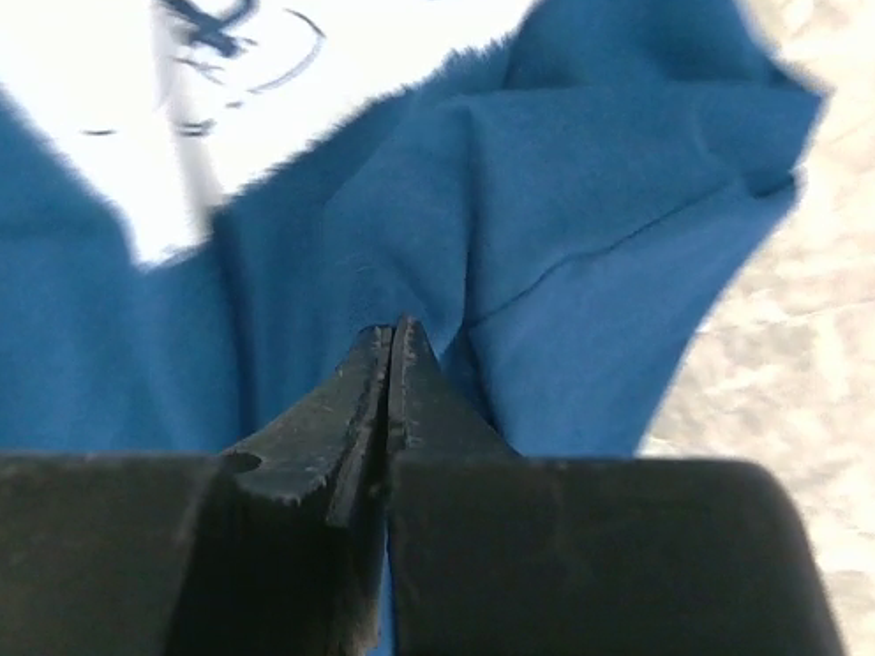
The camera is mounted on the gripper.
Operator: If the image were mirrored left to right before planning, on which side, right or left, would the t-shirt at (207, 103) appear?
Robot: right
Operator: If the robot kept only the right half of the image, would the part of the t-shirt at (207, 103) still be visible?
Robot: no
